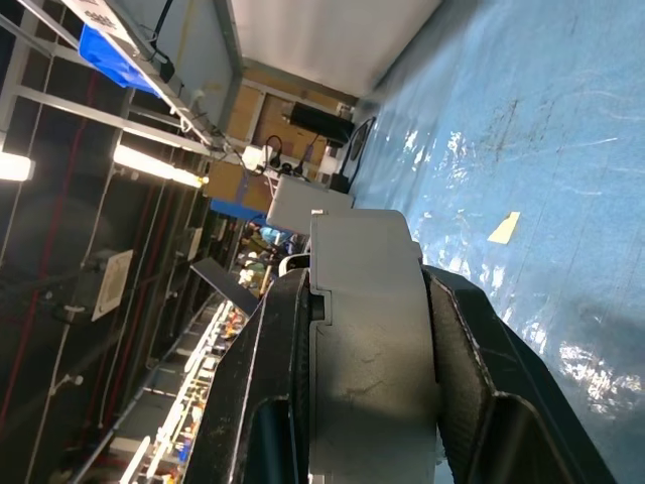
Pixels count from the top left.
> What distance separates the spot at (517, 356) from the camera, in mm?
63 mm
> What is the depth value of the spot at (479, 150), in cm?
38.3 cm
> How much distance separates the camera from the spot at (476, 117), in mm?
416 mm
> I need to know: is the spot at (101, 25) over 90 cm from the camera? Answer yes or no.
No
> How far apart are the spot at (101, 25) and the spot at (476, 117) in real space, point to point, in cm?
43.5 cm
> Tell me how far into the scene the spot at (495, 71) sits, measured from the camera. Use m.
0.405 m
